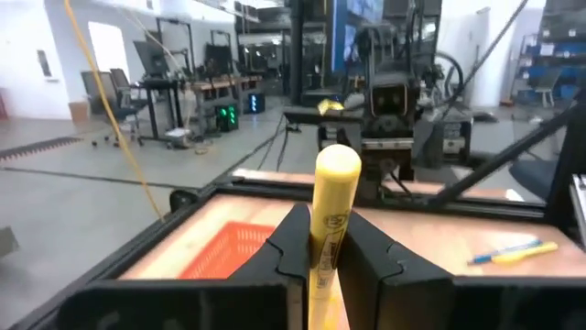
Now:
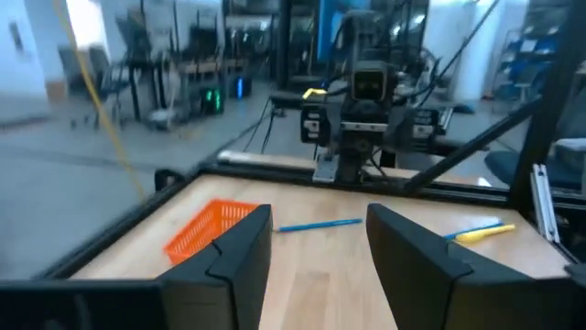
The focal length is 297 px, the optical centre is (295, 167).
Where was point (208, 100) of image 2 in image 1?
[223, 117]
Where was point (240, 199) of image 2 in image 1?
[256, 221]
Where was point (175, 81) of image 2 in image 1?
[191, 99]
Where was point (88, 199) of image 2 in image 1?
[107, 217]
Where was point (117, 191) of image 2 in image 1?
[135, 208]
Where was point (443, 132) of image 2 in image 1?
[469, 144]
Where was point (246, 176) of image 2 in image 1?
[262, 195]
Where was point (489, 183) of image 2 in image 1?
[520, 197]
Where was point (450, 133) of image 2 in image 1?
[474, 143]
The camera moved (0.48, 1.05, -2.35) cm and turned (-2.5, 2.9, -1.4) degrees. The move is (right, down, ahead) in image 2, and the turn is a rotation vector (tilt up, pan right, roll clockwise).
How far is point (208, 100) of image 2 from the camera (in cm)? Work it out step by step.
Same point in image 1: (223, 117)
Lens distortion: small
Without the rotation = (223, 117) rotated by (2.5, -2.9, 1.4) degrees = (208, 101)
Shift in y = 101 - 100 = 1 px, too small to triangulate
Depth by eye ≈ 469.6 cm
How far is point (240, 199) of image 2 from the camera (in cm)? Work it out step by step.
Same point in image 1: (256, 221)
Lens distortion: small
Without the rotation = (256, 221) rotated by (2.5, -2.9, 1.4) degrees = (240, 207)
Shift in y = 207 - 199 = 8 px, too small to triangulate
Depth by eye ≈ 63.6 cm
